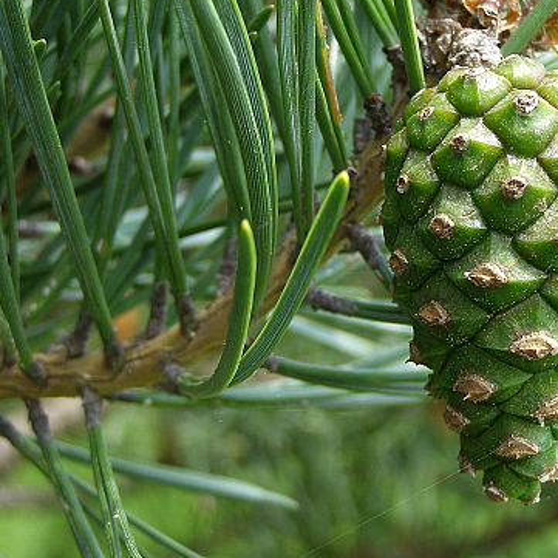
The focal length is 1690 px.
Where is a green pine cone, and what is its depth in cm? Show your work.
Location: (512, 257)
Endpoints: (506, 59), (518, 498)
Size in pixels = sqrt((518 - 506)^2 + (498 - 59)^2) = 439 px
True size: about 4.4 cm
Distance from the camera = focal length * true size / size in pixels = 1690 * 4.4 / 439 = 16.9 cm
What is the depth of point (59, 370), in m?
0.206
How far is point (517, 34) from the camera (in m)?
0.179
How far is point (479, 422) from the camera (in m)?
0.174
